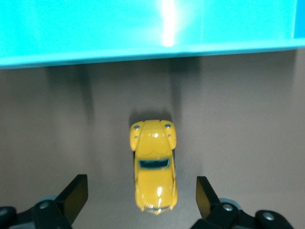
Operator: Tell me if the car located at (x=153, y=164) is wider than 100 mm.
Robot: No
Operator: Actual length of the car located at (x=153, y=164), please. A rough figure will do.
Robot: 90 mm
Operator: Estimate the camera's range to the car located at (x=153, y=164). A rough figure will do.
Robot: 171 mm
